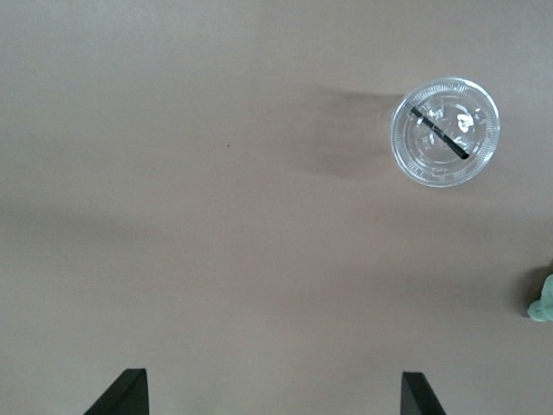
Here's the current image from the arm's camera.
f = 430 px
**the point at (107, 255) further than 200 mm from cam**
Yes.

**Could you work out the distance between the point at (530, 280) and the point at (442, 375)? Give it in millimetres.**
Roughly 186 mm in a straight line.

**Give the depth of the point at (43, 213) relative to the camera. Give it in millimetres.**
Roughly 584 mm from the viewpoint.

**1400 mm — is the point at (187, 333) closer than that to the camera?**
Yes.

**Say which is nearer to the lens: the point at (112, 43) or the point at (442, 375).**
It looks like the point at (112, 43) is nearer.

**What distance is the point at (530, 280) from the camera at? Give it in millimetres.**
The point at (530, 280) sits about 556 mm away.

